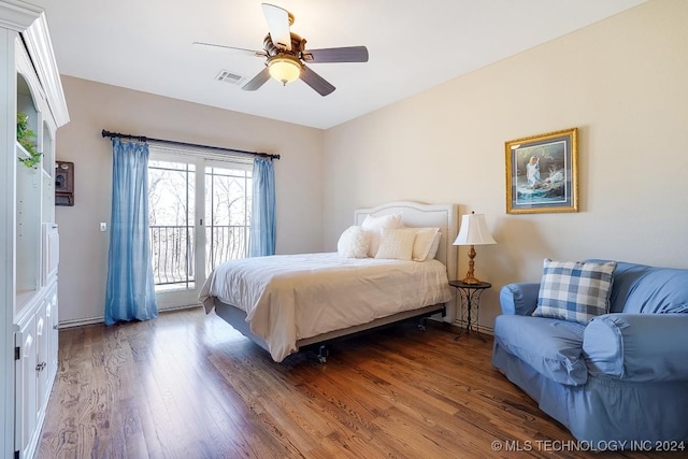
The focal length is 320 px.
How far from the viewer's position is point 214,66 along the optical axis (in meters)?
3.39

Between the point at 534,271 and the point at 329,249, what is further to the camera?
the point at 329,249

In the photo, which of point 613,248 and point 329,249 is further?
point 329,249

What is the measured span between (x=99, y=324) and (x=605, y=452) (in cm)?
468

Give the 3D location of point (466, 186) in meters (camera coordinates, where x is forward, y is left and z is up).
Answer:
(3.62, -1.38, 0.49)

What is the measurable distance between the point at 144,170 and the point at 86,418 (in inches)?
115

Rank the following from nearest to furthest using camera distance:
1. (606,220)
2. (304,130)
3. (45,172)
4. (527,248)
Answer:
(45,172), (606,220), (527,248), (304,130)

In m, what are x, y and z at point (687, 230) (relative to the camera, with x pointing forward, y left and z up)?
(2.26, -2.42, -0.01)

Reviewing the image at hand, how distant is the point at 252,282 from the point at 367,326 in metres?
1.11

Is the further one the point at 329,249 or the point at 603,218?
the point at 329,249

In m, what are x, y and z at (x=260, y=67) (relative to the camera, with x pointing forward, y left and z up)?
(3.44, 0.89, 1.74)

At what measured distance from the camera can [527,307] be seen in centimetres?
245

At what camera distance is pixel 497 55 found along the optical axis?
3.19 meters

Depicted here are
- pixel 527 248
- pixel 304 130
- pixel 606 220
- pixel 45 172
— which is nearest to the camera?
pixel 45 172

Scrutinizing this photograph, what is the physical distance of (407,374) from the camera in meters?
2.50

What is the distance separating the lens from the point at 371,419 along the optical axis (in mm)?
1909

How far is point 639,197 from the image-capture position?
2467 millimetres

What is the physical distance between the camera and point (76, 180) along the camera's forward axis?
3652 mm

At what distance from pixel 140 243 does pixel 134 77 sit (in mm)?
1912

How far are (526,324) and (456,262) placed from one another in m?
1.53

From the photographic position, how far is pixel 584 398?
166 centimetres

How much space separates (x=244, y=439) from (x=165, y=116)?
4006 mm

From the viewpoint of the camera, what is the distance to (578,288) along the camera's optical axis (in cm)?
222
